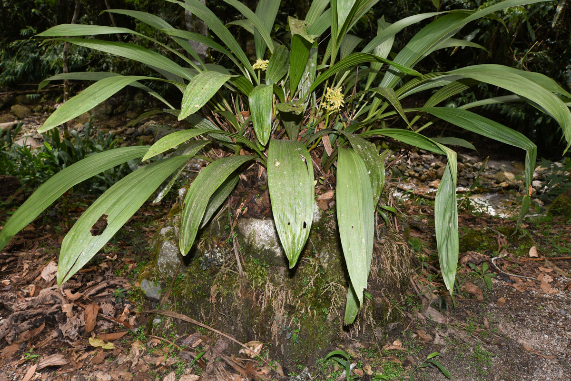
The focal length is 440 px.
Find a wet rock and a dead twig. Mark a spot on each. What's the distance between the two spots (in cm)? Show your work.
Wet rock: at (262, 240), depth: about 136.7 cm
Dead twig: at (196, 323), depth: about 137.5 cm
Offset across the image: about 33.8 cm
Depth offset = 137.5 - 136.7 = 0.8 cm
Straight-line distance = sqrt(offset across the image^2 + depth offset^2) = sqrt(33.8^2 + 0.8^2) = 33.8 cm
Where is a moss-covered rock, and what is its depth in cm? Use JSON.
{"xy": [285, 288], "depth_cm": 132.6}
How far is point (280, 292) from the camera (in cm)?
131.9
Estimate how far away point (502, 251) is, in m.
1.777
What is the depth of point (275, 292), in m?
1.320
